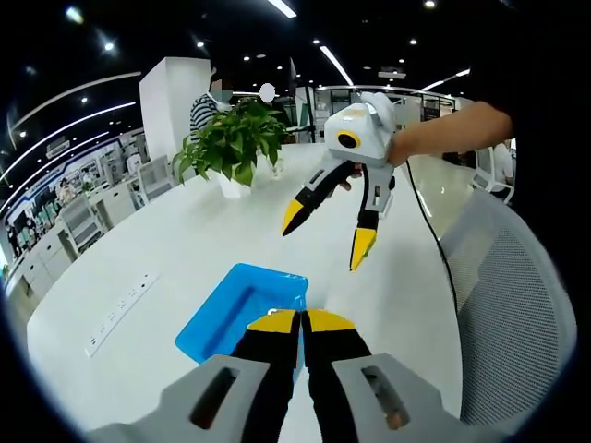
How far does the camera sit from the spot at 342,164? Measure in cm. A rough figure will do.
24
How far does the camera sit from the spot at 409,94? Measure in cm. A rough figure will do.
435
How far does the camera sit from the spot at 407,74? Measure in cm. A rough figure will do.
365
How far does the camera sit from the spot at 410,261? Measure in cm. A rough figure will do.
33
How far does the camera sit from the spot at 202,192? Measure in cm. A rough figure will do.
80
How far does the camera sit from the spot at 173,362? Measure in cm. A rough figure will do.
18
